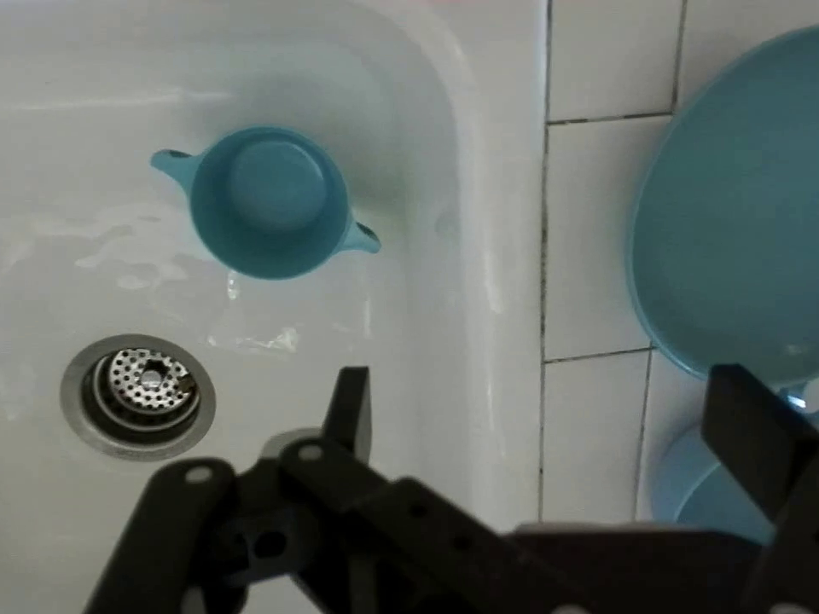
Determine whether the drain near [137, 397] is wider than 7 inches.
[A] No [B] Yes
[A]
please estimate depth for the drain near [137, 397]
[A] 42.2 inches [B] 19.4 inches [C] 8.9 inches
[B]
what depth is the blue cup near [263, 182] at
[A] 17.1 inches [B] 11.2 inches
[A]
